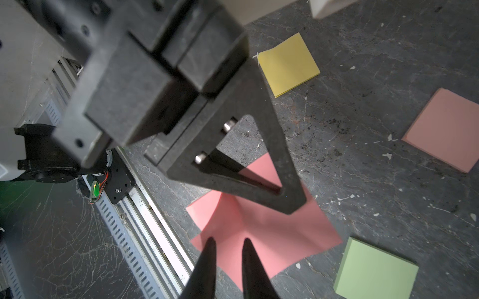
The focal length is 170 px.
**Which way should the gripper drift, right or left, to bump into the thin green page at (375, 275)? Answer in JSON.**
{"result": "right"}

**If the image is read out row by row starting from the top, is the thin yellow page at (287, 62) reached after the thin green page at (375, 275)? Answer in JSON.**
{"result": "no"}

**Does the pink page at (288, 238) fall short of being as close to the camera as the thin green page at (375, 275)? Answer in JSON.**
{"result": "no"}

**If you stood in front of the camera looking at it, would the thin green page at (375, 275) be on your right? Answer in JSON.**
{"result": "no"}

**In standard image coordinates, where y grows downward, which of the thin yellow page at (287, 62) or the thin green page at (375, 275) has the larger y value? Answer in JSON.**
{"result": "the thin green page"}

